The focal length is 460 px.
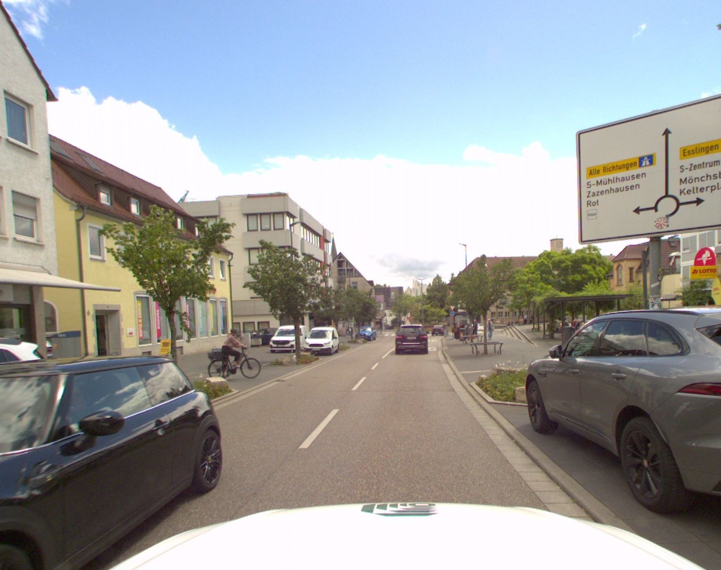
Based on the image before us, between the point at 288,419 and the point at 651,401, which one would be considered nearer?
the point at 651,401

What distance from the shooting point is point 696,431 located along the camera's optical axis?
2.96 m

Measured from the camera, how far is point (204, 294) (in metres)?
12.2

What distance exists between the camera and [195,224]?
10.6m

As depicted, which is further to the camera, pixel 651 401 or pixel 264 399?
pixel 264 399

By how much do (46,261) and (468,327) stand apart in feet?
101

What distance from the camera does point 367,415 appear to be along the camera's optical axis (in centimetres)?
797

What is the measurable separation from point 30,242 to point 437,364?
14.1 meters

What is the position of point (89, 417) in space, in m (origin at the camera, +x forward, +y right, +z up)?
(3.57, -2.06, -1.01)

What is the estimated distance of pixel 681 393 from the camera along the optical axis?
3100 millimetres

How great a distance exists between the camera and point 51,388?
4022 millimetres

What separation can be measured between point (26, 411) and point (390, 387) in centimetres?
885

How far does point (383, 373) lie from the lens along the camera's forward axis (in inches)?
616

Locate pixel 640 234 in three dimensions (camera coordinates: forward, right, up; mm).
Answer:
(7430, 4731, 824)

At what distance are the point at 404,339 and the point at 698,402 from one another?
22492 millimetres

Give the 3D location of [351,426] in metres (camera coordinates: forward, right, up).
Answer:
(7.20, -0.12, -2.26)

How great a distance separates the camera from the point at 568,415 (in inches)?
202

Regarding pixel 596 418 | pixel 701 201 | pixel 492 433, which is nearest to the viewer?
pixel 596 418

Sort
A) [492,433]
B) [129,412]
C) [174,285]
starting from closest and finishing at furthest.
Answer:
1. [129,412]
2. [492,433]
3. [174,285]

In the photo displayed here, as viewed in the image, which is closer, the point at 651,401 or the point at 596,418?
the point at 651,401

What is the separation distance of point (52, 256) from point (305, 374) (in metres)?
8.60

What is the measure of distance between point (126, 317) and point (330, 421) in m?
20.5

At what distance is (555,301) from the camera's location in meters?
27.5
